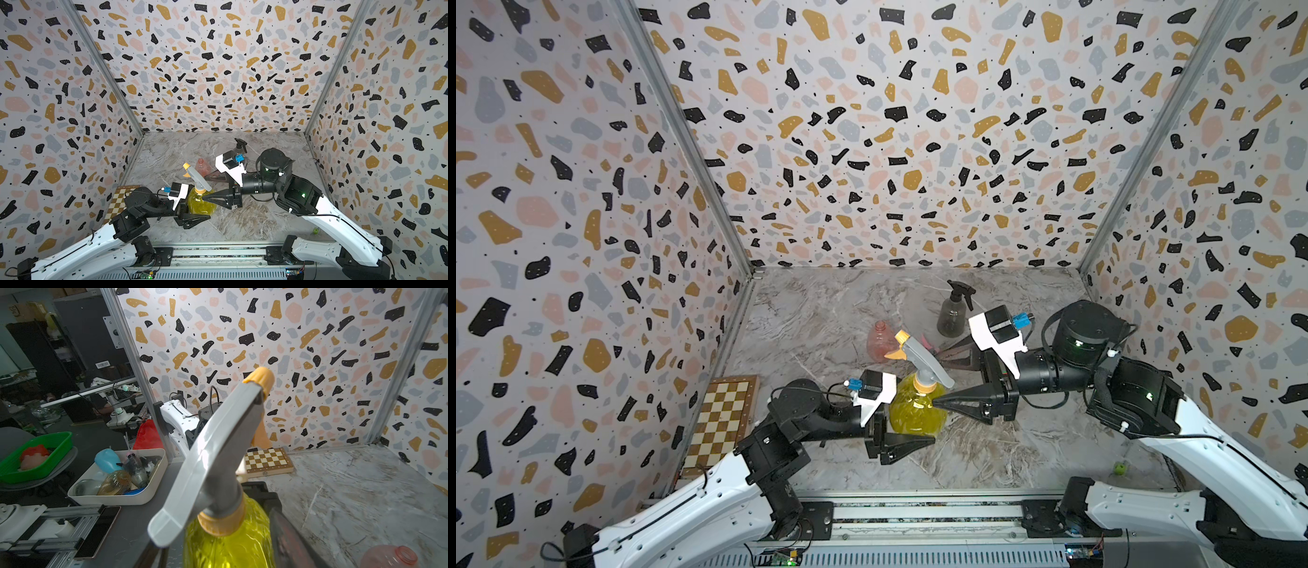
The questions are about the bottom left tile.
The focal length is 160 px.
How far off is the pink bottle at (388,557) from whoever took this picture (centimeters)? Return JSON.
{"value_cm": 33.8}

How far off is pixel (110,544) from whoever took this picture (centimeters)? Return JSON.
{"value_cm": 52.9}

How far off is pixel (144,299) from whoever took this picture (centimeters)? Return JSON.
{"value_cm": 53.3}

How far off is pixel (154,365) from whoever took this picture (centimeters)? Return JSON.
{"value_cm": 63.7}

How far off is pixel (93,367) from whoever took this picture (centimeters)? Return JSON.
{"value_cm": 67.9}

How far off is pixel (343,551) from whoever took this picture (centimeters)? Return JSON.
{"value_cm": 43.2}

